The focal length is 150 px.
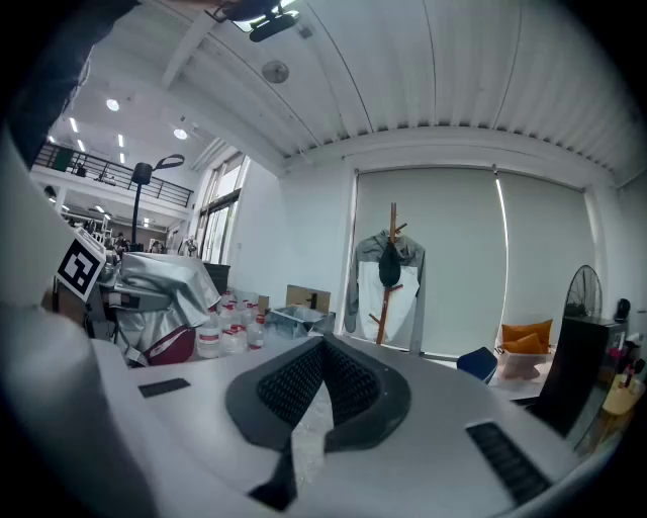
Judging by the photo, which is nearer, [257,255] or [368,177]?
[368,177]

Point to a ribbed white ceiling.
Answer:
(455, 82)

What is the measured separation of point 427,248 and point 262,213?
7.774 feet

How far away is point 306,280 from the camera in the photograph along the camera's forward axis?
1779 millimetres

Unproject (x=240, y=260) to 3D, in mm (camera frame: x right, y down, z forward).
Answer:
(-1480, 2, 2487)

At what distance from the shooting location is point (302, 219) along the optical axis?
1.94 m

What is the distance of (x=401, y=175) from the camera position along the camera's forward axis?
1.58 meters

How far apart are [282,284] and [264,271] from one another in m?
0.41

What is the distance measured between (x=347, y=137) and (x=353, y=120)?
28.2 cm

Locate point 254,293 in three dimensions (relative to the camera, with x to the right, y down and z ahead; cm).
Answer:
(-104.8, 50.1, 214.1)

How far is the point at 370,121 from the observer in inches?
53.09

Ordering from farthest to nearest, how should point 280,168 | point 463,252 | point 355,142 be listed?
point 280,168, point 355,142, point 463,252

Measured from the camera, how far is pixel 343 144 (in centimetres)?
168.1

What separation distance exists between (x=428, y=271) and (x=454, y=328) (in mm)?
640

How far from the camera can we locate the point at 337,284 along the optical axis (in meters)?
1.60

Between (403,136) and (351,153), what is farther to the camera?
(351,153)

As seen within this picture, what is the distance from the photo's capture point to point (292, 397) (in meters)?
0.07

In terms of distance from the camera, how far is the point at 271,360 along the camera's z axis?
0.07 m

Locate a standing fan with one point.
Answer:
(585, 288)
